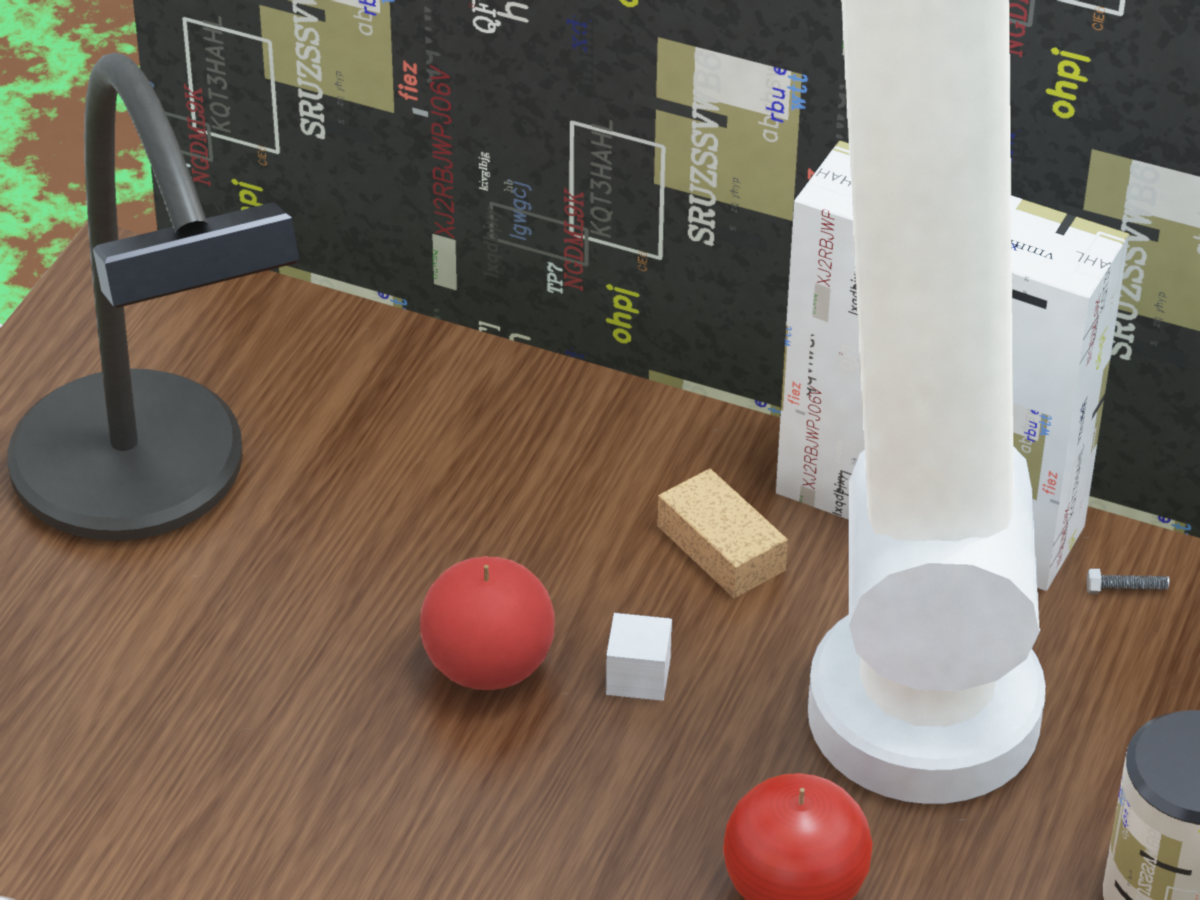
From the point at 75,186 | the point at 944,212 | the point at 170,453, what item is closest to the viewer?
the point at 944,212

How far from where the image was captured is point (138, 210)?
3.344 metres

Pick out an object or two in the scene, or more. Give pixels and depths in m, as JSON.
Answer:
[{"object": "cube", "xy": [638, 656], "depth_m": 1.808}, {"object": "bolt", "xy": [1123, 581], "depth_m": 1.883}]

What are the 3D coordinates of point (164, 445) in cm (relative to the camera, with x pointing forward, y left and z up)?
(194.1, 25.0, 0.3)

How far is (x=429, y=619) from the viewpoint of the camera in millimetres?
1802

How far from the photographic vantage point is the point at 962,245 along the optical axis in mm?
1545

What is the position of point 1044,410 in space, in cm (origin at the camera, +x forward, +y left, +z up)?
(180.2, -23.7, 2.1)

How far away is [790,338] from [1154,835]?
14.34 inches

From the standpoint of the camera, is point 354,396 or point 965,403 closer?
point 965,403

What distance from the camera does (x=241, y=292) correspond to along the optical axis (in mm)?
2065

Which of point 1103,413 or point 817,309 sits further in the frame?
point 1103,413

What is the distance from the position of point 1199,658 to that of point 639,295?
448 mm

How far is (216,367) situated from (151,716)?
0.278m

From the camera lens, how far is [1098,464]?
2.047 metres

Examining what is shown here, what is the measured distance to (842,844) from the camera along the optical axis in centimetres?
168.0

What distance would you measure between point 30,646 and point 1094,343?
599 millimetres

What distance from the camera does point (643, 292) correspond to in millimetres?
2103

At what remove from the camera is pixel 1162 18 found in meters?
1.818
